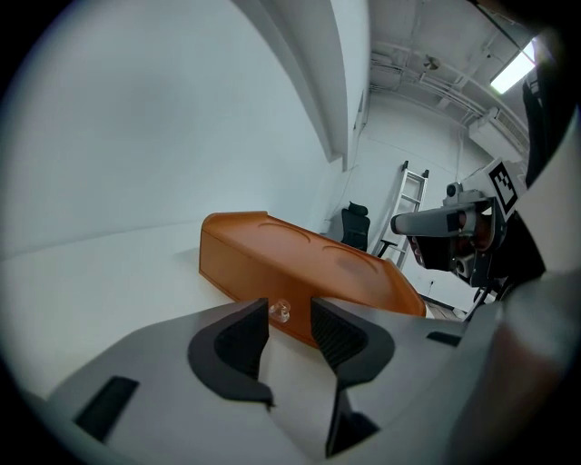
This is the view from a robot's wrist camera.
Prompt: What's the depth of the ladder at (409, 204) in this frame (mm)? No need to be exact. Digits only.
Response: 1705

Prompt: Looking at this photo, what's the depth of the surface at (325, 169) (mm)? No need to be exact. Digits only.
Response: 1354

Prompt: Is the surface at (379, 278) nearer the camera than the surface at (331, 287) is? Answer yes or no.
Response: No.

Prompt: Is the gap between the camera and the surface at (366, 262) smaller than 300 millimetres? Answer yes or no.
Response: Yes.

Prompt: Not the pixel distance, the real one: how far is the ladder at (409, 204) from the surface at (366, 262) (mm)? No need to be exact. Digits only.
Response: 2306

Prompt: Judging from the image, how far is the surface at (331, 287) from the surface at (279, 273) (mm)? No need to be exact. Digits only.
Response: 48

